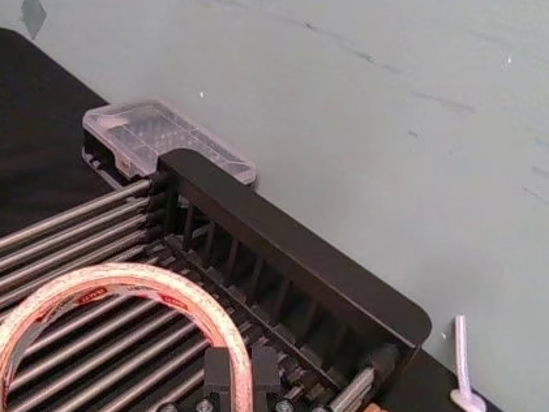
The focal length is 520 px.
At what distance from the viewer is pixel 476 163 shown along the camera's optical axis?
336mm

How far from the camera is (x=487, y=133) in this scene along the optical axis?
326mm

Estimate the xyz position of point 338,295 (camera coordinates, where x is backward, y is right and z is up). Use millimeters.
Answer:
(-300, 36, -51)

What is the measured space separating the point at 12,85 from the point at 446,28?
0.505m

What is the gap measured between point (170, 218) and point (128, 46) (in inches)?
10.21

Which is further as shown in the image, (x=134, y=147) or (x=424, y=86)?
(x=134, y=147)

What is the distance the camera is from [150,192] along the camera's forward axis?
372mm

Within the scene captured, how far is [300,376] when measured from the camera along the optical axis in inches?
13.34

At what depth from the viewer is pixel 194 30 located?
0.478m

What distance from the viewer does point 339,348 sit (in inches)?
12.67

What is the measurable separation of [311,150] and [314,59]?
2.87 inches

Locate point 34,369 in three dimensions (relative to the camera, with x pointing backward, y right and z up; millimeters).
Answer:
(-296, -144, -99)

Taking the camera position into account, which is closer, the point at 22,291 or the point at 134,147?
the point at 22,291

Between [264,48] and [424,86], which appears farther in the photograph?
[264,48]

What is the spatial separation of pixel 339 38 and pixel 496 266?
0.189m

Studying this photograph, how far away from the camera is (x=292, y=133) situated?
17.06 inches

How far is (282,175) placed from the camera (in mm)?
456
